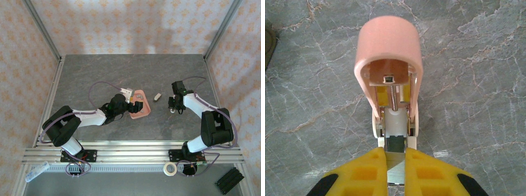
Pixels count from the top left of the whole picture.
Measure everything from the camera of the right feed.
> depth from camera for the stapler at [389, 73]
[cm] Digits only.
5.1
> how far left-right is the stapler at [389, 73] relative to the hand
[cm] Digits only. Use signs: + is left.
+0.3
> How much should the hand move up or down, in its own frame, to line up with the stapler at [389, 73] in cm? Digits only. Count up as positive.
+5.7
